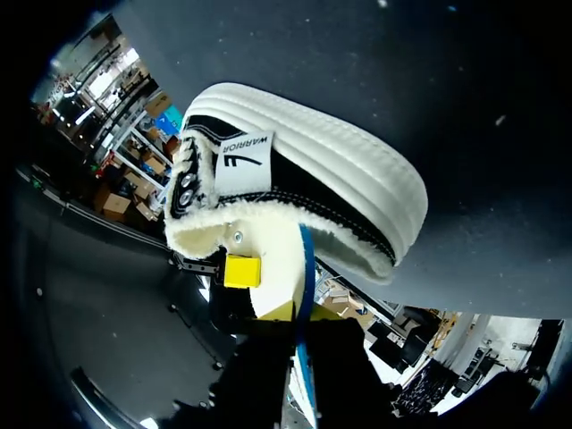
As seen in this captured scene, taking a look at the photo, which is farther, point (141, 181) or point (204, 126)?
point (141, 181)

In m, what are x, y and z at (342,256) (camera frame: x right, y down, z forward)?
(0.030, 0.018, 0.121)

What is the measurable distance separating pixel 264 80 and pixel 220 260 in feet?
0.604

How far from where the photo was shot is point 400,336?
2.203 m

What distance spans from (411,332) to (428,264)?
240.8 centimetres

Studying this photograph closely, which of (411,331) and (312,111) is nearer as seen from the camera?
(312,111)

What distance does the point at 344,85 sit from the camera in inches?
2.52

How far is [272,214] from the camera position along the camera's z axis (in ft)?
0.293

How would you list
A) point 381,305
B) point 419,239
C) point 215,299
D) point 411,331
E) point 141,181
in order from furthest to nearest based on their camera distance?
point 141,181, point 411,331, point 381,305, point 215,299, point 419,239

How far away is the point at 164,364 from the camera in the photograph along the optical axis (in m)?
1.821

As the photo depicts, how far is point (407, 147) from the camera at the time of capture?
70 mm

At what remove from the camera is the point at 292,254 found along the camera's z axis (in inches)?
4.51

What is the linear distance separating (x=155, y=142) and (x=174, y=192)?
9.675ft

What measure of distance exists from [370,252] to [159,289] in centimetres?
441.0

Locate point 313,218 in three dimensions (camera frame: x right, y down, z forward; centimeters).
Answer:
(0.7, -0.4, 8.4)

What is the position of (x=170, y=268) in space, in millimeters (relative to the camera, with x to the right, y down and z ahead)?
(-3003, 941, 3629)

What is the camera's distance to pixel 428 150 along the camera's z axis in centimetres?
6.1

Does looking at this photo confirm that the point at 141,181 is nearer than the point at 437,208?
No

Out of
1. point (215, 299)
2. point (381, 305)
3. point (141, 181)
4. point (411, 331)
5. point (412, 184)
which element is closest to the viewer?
point (412, 184)

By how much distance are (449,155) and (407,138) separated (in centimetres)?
2.0

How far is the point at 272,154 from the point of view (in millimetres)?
94

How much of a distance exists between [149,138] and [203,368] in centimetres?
380.3

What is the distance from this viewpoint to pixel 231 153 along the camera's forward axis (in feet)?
0.328
